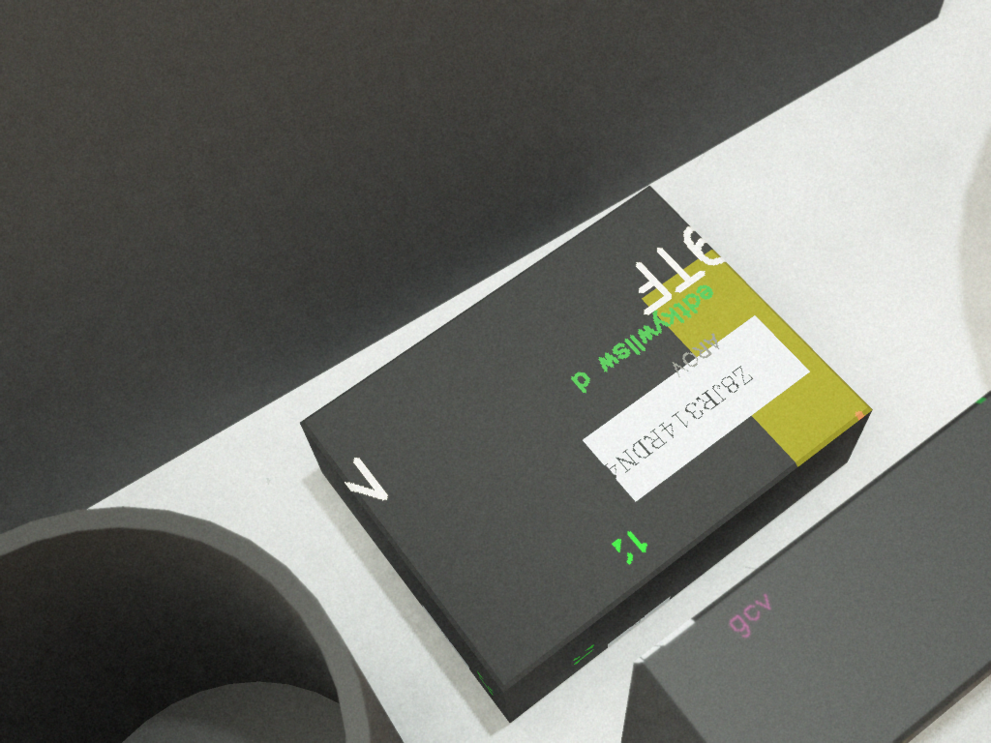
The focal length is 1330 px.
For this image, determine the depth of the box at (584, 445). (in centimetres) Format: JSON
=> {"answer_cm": 24.9}
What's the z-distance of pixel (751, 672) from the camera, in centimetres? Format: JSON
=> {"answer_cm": 17.1}
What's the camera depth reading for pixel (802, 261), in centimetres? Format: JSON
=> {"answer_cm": 29.6}
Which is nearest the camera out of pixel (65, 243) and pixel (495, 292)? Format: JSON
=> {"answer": "pixel (65, 243)"}
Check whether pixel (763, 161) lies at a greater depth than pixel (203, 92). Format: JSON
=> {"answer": true}
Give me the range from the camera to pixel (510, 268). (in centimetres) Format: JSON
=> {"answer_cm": 30.0}
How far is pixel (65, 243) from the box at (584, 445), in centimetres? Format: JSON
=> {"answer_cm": 9.9}
